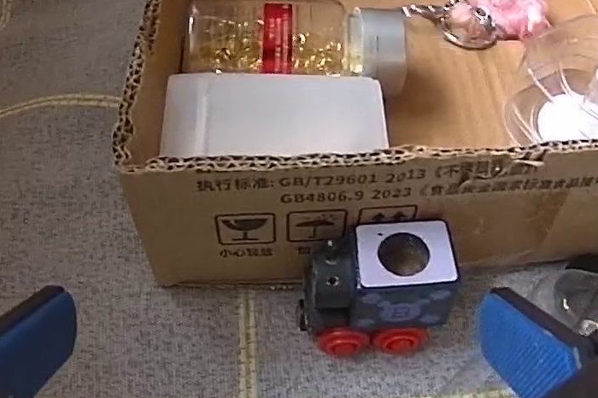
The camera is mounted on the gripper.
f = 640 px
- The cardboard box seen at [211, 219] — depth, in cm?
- about 21.3 cm
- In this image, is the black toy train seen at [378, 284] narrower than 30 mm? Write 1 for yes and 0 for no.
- 0
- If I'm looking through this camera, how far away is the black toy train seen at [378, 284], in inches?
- about 7.9 in
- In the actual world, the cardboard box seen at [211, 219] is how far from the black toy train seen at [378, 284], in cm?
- about 5.9 cm
